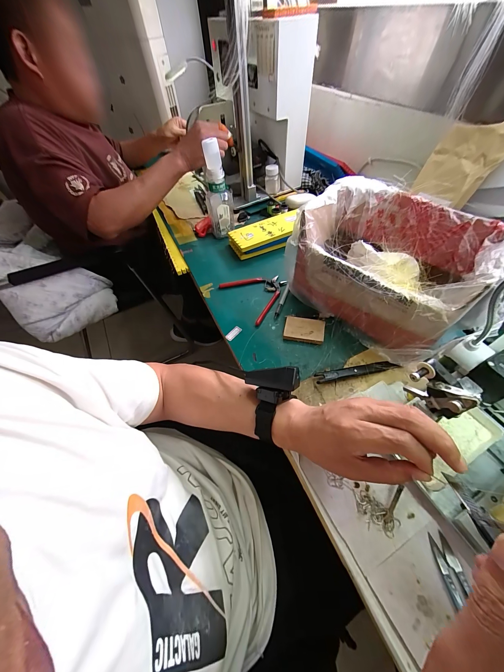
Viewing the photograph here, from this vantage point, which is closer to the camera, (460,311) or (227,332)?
(460,311)

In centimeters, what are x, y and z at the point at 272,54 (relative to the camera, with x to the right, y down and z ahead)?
(4.5, -60.5, 52.6)

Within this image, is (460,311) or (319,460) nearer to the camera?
(319,460)

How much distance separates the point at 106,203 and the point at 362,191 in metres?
0.54

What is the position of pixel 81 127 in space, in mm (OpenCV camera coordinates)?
(-435, -533, 625)

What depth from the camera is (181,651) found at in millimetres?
216

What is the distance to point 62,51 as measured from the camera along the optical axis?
537mm

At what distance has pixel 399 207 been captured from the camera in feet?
1.40

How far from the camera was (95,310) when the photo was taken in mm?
742

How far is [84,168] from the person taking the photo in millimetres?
557

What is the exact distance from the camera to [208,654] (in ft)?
0.81

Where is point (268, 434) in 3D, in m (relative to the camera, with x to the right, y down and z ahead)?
(0.021, 0.125, 0.312)

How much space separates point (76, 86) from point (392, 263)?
0.83m

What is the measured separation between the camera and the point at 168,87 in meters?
0.94

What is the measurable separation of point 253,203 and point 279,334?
0.46 m

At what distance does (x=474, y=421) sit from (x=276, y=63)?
766 mm

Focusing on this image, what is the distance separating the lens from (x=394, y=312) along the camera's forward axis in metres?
0.36

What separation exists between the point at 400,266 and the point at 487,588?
0.42 metres

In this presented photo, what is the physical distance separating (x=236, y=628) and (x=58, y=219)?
0.82 m

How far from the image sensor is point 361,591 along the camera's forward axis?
10.24 inches

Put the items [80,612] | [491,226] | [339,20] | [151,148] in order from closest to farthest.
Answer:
[80,612]
[491,226]
[339,20]
[151,148]

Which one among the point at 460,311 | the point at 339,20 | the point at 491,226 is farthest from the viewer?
the point at 339,20

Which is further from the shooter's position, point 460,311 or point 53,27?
point 53,27
